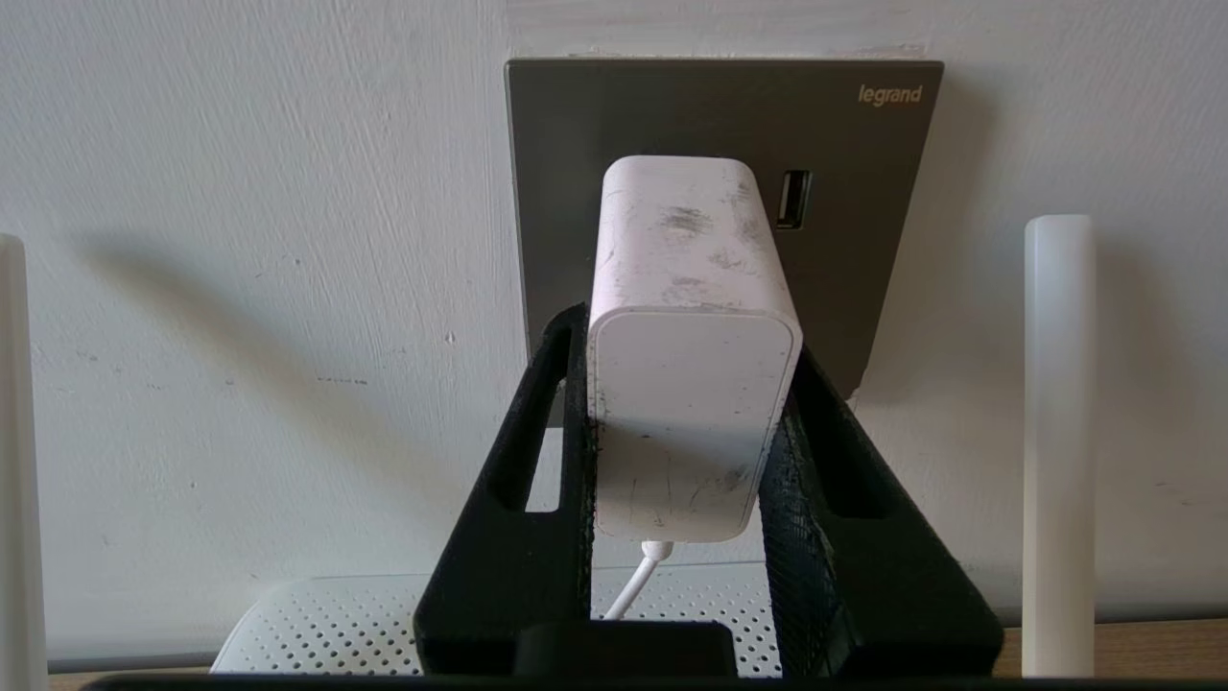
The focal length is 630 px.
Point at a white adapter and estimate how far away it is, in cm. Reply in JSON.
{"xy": [693, 383], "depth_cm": 9.6}
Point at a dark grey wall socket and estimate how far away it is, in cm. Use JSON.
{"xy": [863, 145], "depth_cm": 13.3}
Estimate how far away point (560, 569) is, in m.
0.07
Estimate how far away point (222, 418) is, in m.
0.17
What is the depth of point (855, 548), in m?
0.07
